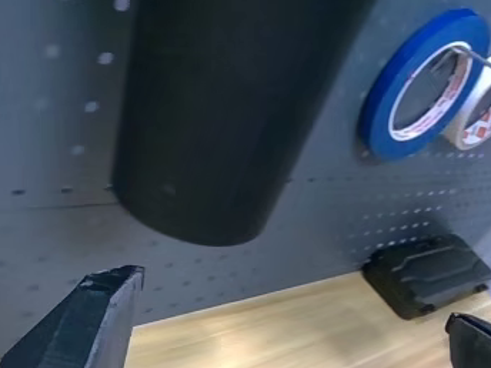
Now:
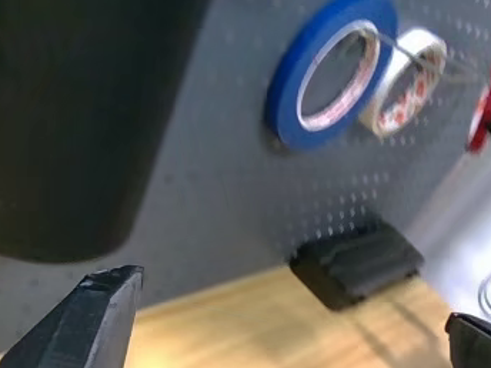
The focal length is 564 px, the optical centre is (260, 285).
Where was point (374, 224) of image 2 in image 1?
[445, 236]
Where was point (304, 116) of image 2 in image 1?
[395, 127]
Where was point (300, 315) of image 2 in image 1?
[371, 320]
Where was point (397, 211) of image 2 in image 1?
[469, 225]
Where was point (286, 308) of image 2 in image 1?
[357, 312]
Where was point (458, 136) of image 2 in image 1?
out of view
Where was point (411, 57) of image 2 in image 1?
out of view
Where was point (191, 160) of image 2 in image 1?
hidden
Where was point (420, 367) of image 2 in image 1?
out of view
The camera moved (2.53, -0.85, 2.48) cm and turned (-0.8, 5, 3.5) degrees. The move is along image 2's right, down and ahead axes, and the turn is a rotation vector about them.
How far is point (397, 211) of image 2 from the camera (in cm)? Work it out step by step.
Match in image 1: (469, 225)
Lens distortion: small
With the camera's turn undone = (469, 225) rotated by (0.8, -5, -3.5) degrees = (411, 208)
Disparity in x = 411 - 397 = 14 px
Pixels from centre = 411 - 260 = 151 px
Depth = (focal length · move right - pixels from centre · move ahead) / disparity = (564 · 2.53 - 151 · 2.48) / 14 = (1426.92 - 374.48) / 14 = 1052.44 / 14 = 75.2 cm
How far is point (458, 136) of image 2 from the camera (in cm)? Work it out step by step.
Match in image 1: out of view, so can't triangulate
Estimated depth ≈ 72.4 cm
